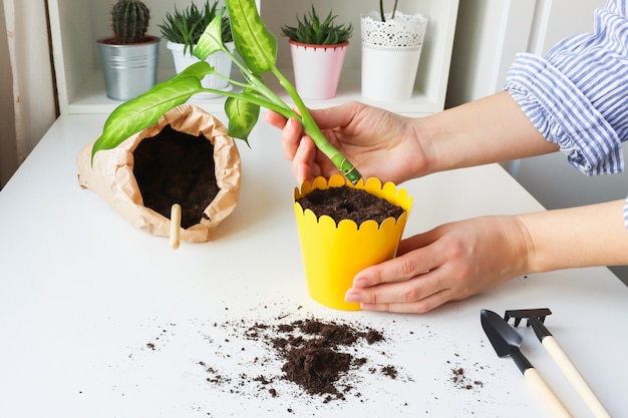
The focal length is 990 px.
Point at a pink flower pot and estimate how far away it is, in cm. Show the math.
Position in the image: (317, 68)
Endpoints: (314, 98), (319, 45)
Size in the image = √((319 - 314)² + (98 - 45)²) = 53 px
Actual size ≈ 8.2 cm
Depth = focal length × actual size / size in the image = 990 × 8.2 / 53 = 153.2 cm
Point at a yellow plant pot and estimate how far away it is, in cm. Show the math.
Position in the image: (345, 241)
Endpoints: (310, 295), (386, 182)
Size in the image = √((386 - 310)² + (295 - 182)²) = 136 px
Actual size ≈ 13.8 cm
Depth = focal length × actual size / size in the image = 990 × 13.8 / 136 = 100.5 cm
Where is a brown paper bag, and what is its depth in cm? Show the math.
Position in the image: (127, 187)
Endpoints: (79, 183), (238, 167)
Size in the image = √((238 - 79)² + (183 - 167)²) = 160 px
Actual size ≈ 18.3 cm
Depth = focal length × actual size / size in the image = 990 × 18.3 / 160 = 113.2 cm
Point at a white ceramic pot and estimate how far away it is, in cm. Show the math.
Position in the image: (391, 55)
Endpoints: (383, 100), (398, 12)
Size in the image = √((398 - 383)² + (100 - 12)²) = 89 px
Actual size ≈ 13.8 cm
Depth = focal length × actual size / size in the image = 990 × 13.8 / 89 = 153.5 cm
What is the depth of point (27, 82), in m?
1.404
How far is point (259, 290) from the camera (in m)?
1.049
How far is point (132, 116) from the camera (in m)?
1.003
